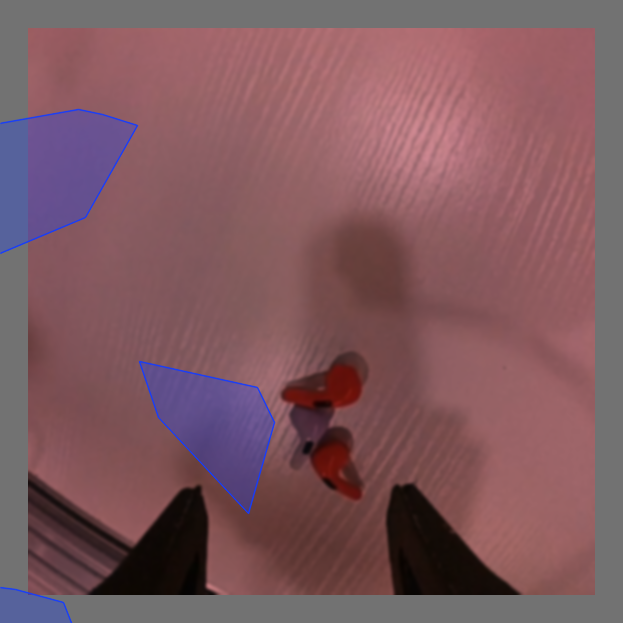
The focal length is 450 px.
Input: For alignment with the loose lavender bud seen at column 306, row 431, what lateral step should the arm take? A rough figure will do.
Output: 5 mm to the right, roughly.
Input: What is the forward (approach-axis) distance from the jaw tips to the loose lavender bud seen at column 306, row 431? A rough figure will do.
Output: Looks like 67 mm.
